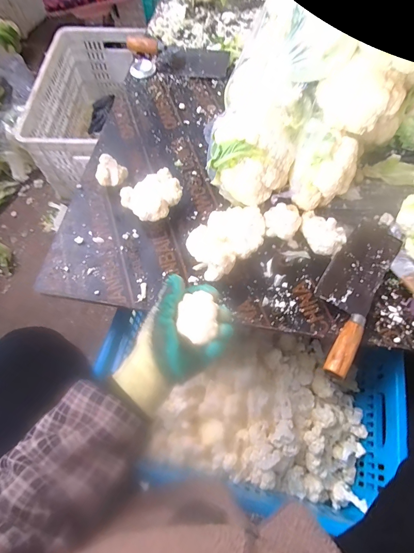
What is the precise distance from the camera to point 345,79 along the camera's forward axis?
0.504 meters

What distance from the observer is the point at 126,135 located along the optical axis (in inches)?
27.97

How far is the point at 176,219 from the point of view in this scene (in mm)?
608

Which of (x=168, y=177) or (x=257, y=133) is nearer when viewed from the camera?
(x=257, y=133)

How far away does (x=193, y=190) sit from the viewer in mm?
638

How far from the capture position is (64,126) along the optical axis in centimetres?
109.8

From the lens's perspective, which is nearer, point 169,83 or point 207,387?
point 207,387

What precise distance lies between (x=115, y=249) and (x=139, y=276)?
7.5 cm

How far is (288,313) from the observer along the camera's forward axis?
0.524 meters

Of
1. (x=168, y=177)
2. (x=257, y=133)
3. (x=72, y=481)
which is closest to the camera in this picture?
(x=72, y=481)

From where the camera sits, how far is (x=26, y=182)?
1.176 m

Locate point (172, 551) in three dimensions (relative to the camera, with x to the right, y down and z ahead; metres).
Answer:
(-0.023, 0.180, 0.212)

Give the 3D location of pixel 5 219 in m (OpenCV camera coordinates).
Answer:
(-0.697, -0.197, 1.123)

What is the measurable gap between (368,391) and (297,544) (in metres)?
0.410

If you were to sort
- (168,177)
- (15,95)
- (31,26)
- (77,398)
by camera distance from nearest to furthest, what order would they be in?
(77,398) → (168,177) → (15,95) → (31,26)

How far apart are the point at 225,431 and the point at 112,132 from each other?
2.152ft

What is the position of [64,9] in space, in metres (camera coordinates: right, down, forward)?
(-0.486, -0.911, 1.109)

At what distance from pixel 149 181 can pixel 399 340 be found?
0.497m

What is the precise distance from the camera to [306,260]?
0.570 metres

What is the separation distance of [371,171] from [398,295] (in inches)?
10.44

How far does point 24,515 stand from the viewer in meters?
0.288

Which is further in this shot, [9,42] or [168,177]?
[9,42]

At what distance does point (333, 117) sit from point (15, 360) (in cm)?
62.8
